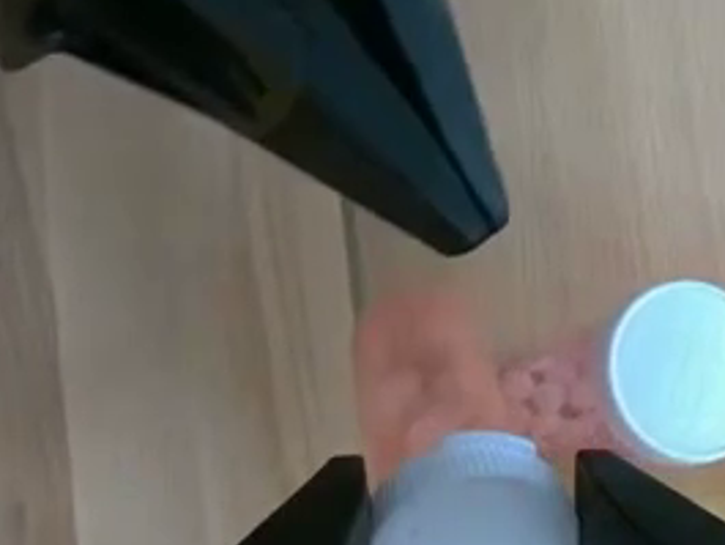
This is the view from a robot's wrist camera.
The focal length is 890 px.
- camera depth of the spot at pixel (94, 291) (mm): 315
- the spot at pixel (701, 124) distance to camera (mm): 202
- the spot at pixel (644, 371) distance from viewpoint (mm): 122
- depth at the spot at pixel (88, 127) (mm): 328
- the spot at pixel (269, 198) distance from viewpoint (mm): 333
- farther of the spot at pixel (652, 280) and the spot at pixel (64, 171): spot at pixel (64, 171)
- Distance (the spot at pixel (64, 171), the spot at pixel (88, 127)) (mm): 19
